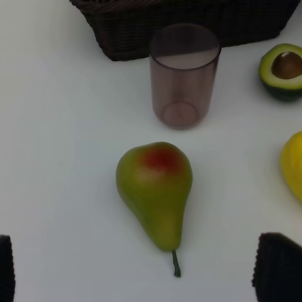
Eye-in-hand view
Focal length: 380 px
<question>8 centimetres forward along the gripper axis — would that still leave it short of the pear at pixel (x=156, y=192)? Reply YES or NO.</question>
<answer>YES</answer>
<question>With respect to the gripper, is the pear at pixel (x=156, y=192) located on the left or on the right?</question>
<answer>right</answer>
